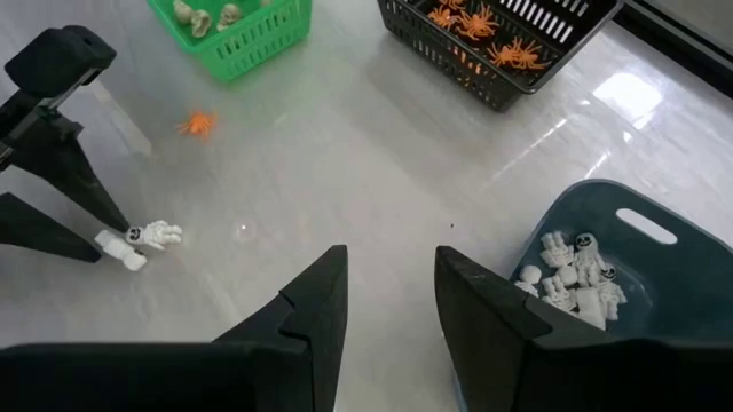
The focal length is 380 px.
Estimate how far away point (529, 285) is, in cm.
23.0
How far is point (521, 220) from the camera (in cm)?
26.6
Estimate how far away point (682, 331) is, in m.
0.208
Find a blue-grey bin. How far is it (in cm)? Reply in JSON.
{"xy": [641, 267], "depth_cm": 22.6}
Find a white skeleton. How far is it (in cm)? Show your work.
Pixel: (139, 238)
Opposite edges: (130, 228), (181, 239)
Size in the image = √((181 − 130)² + (239 − 228)²) = 52 px
Actual size ≈ 3.5 cm
Distance = focal length × actual size ÷ size in the image = 380 × 3.5 ÷ 52 = 25.6 cm
